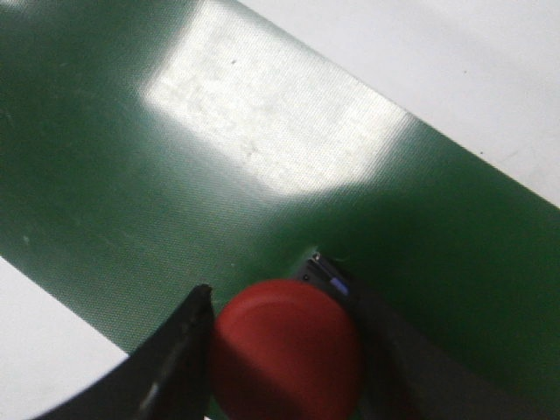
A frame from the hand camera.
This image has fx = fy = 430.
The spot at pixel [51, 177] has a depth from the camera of 18.5 centimeters.
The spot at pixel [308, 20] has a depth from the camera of 25.1 centimeters.
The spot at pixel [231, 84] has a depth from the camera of 17.9 centimeters.
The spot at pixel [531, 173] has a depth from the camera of 23.5 centimeters.
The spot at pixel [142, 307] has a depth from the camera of 17.9 centimeters.
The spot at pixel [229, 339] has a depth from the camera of 9.6 centimeters.
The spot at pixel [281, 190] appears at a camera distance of 17.5 centimeters.
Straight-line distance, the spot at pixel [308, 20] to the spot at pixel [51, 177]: 16.2 centimeters.
